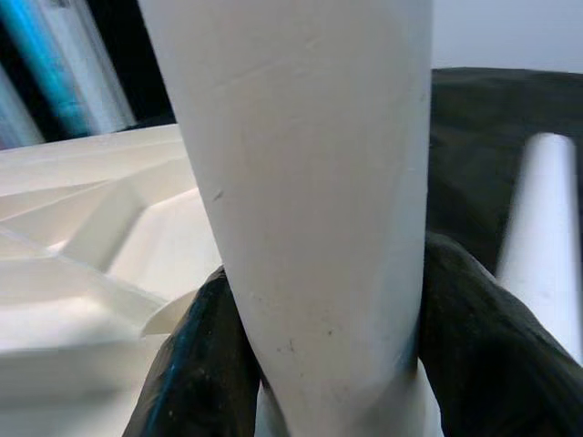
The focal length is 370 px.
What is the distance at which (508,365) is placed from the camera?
0.057m

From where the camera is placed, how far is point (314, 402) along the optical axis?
0.223 ft

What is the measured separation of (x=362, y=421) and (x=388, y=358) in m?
0.015

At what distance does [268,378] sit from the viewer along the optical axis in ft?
0.227

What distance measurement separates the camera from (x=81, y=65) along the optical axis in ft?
2.407

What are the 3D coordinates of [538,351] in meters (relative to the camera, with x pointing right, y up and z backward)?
(0.038, -0.021, -0.056)

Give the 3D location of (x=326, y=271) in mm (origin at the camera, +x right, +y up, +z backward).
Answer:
(5, -9, -55)

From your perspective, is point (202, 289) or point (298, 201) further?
point (202, 289)

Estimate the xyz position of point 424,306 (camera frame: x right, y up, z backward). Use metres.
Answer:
(0.025, -0.017, -0.069)

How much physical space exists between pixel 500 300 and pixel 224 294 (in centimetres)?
4.9

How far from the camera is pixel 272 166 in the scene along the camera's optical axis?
2.07 inches

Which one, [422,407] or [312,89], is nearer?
[312,89]

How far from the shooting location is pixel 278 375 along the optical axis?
6.7cm

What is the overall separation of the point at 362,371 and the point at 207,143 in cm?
4.6

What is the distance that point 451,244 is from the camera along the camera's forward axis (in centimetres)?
7.5

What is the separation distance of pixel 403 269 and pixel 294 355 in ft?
0.077

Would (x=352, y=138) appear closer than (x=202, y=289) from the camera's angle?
Yes

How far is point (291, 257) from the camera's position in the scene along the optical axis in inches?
2.18

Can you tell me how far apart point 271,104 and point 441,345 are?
51mm

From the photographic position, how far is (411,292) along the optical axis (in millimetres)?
64
